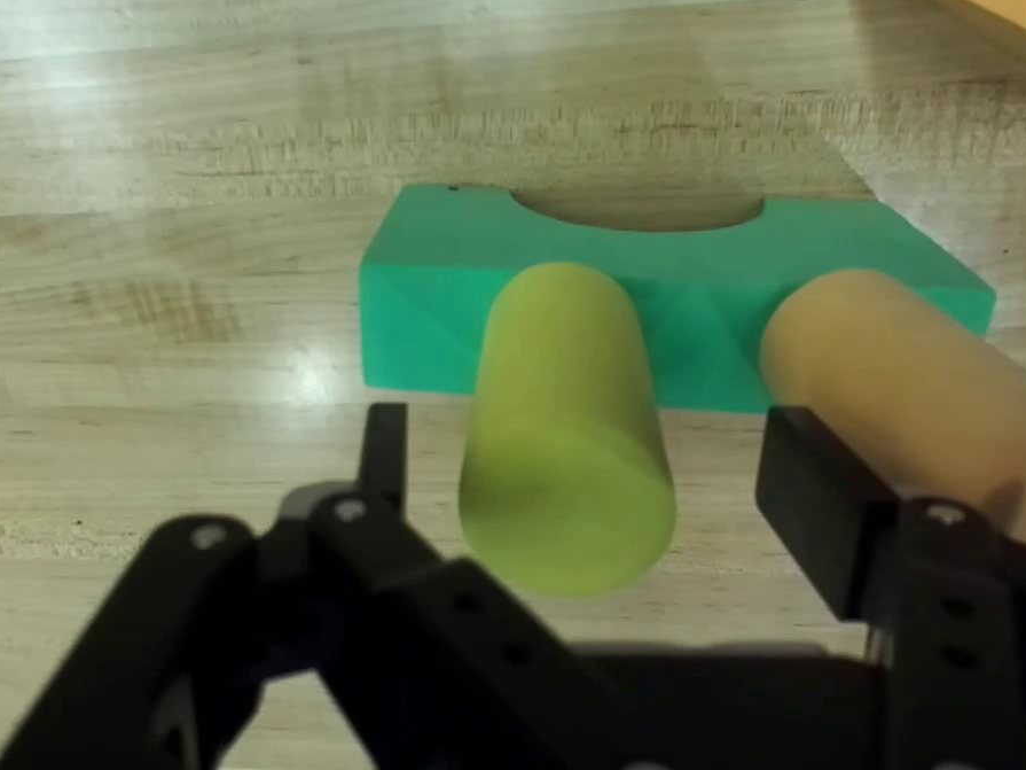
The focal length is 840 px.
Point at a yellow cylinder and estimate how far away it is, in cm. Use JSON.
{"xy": [565, 469], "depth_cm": 14.5}
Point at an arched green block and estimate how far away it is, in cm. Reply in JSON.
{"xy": [707, 280], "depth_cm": 20.1}
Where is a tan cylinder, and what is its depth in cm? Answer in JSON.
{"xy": [968, 433], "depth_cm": 13.8}
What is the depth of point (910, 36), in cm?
23.9
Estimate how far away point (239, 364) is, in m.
0.32
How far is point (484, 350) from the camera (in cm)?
18.4
